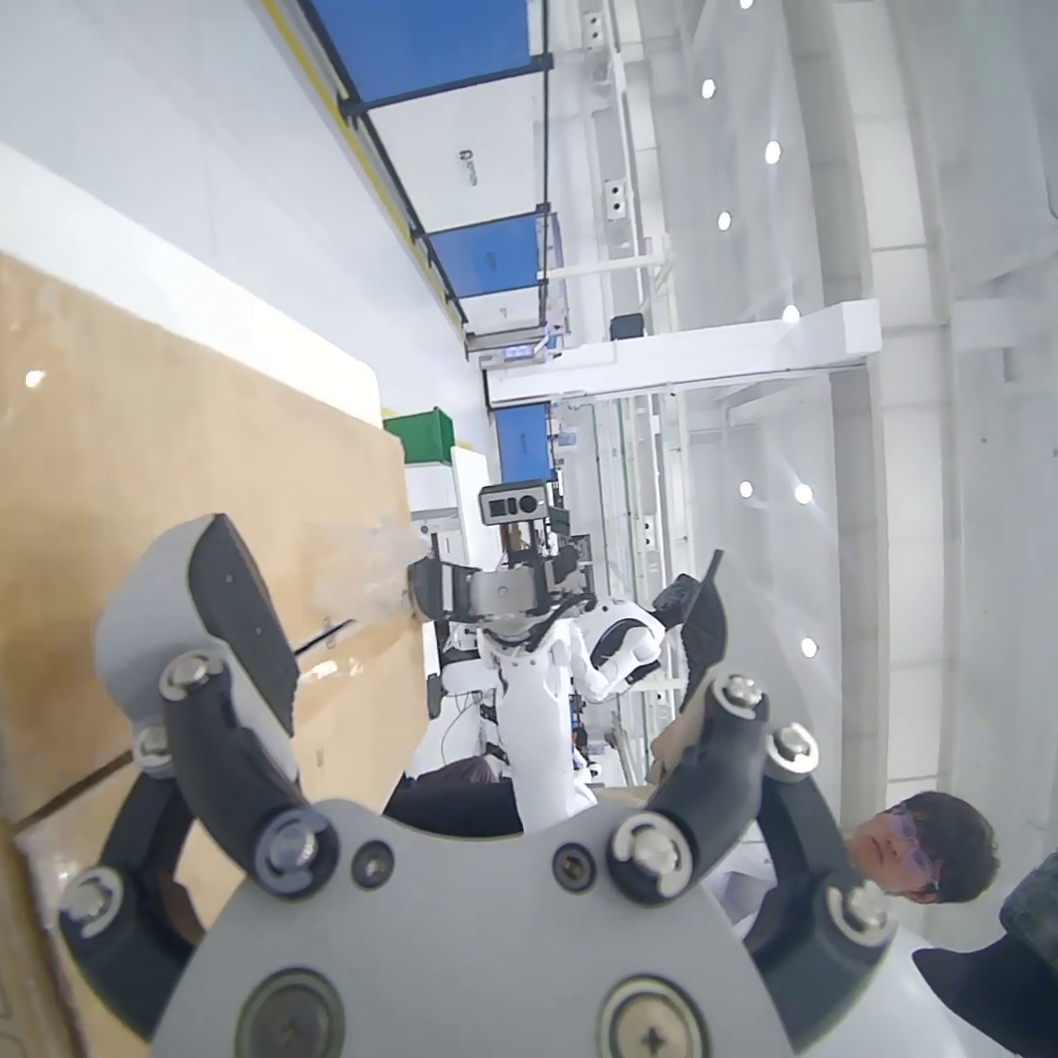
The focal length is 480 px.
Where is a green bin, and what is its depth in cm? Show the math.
Location: (425, 435)
Edge pixels: (415, 414), (426, 462)
Apparent size = sqrt((426 - 415)**2 + (462 - 414)**2) = 49 px
Real size ~ 21.5 cm
Distance = focal length * real size / apparent size = 480 * 21.5 / 49 = 210.6 cm
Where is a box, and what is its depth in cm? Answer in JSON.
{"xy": [11, 435], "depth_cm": 9.9}
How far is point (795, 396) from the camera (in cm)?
491.9
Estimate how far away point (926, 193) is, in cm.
350.6
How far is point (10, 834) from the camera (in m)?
0.092
